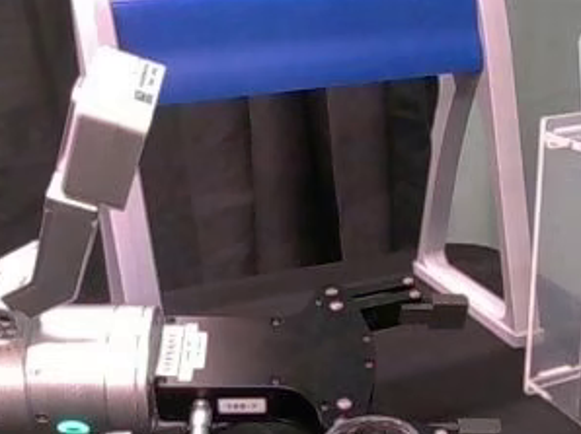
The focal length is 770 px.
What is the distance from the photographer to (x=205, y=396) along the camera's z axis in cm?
32.9

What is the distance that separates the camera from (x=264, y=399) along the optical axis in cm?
32.9

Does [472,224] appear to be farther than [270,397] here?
Yes

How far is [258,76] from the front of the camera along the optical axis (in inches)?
19.95

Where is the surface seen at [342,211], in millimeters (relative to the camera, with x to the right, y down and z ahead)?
(64, -6, 938)

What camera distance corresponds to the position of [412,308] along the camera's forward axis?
0.380 meters

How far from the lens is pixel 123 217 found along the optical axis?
0.489 metres

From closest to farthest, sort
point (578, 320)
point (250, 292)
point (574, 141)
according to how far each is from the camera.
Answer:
1. point (574, 141)
2. point (578, 320)
3. point (250, 292)

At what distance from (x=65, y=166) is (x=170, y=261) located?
92.7 centimetres

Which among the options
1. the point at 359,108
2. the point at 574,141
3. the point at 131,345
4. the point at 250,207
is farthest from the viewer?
the point at 250,207

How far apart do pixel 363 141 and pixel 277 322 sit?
560 millimetres

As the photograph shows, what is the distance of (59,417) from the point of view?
1.073 ft

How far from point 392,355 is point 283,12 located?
10.49 inches

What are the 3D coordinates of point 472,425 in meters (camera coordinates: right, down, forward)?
(0.077, 0.089, 0.318)

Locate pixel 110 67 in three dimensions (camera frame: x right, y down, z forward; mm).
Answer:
(-60, -49, 260)

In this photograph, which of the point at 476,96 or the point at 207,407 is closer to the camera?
the point at 207,407

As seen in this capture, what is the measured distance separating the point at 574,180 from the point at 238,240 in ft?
2.342

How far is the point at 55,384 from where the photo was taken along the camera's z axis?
32.2cm

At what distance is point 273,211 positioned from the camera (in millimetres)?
1055

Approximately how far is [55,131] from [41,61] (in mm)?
99

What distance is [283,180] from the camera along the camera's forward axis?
1.038 m

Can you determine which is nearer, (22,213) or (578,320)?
(578,320)

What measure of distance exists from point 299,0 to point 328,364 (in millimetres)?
274
